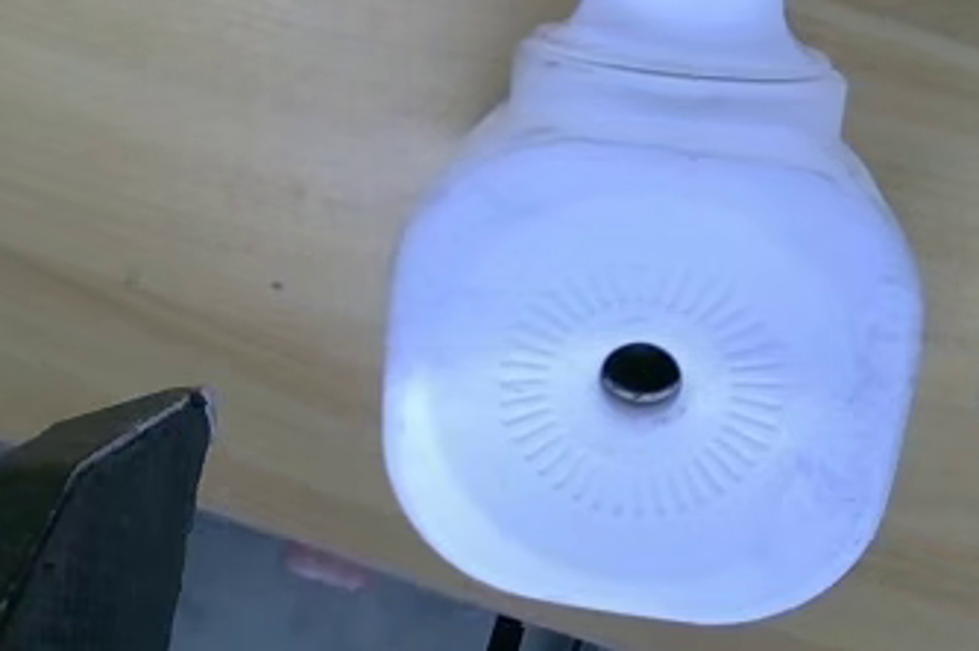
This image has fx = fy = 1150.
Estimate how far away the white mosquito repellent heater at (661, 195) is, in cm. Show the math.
True size ≈ 4.3 cm
Opposite edges: (447, 174), (891, 218)
Size in the image = √((891 - 447)² + (218 - 174)²) = 446 px
Distance from the camera = focal length · true size / size in the image = 1150 · 4.3 / 446 = 11.1 cm
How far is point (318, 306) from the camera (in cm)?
17.6
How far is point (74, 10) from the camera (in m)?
0.160
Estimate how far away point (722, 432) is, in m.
0.114
